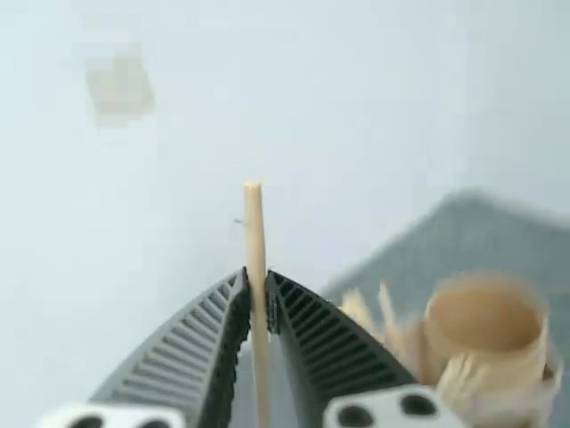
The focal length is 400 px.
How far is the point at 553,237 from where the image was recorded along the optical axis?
0.629 m

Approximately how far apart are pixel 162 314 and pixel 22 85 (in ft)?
0.886

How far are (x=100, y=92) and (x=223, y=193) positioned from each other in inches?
6.47

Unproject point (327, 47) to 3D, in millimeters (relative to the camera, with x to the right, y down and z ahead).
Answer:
(53, -204, 492)

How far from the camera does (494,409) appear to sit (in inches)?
10.37

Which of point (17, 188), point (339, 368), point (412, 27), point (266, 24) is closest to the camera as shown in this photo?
point (339, 368)

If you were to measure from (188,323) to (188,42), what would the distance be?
0.356 m

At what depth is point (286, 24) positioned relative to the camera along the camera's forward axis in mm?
449

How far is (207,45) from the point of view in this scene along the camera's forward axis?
0.404 metres

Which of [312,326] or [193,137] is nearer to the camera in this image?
[312,326]

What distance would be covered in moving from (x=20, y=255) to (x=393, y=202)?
1.698 feet

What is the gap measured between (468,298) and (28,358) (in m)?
0.405

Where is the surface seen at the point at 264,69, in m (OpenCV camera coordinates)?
(-0.022, -0.163, 0.449)

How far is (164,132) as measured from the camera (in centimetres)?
40.5

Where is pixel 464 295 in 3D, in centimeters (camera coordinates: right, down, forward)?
(13.6, 6.1, 30.5)

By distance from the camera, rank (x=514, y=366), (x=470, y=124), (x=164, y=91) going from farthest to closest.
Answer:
(x=470, y=124), (x=164, y=91), (x=514, y=366)

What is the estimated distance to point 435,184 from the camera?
0.721 m

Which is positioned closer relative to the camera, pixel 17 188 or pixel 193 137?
pixel 17 188

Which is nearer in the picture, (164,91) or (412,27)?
(164,91)

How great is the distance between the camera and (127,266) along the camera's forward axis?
16.72 inches

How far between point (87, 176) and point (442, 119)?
1.809ft

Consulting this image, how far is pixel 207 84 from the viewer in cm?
41.6

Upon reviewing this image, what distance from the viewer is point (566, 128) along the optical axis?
572mm
